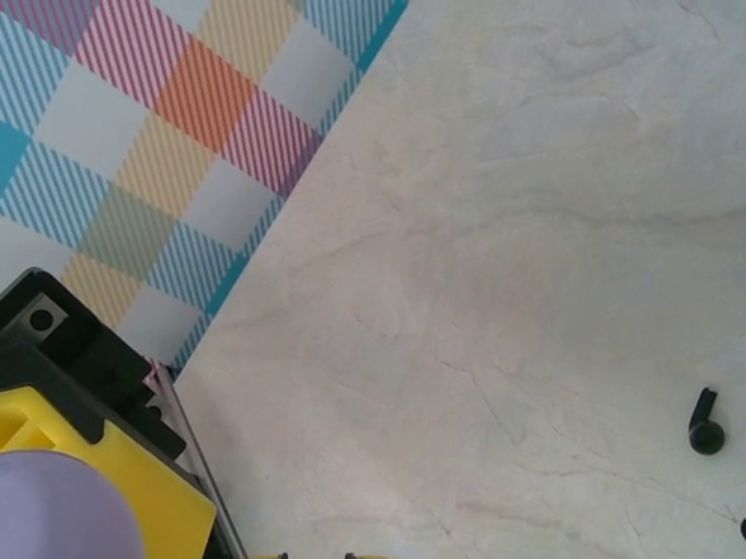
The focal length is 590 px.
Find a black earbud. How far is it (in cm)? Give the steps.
Location: (707, 436)
Edges: (706, 387), (706, 454)
Size in pixels = 454 − 387 = 67 px
True size ≈ 3.2 cm
Distance from the camera = focal length × true size / size in pixels = 590 × 3.2 / 67 = 28.2 cm
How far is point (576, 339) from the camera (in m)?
0.338
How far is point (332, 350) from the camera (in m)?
0.508
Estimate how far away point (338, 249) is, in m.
0.556
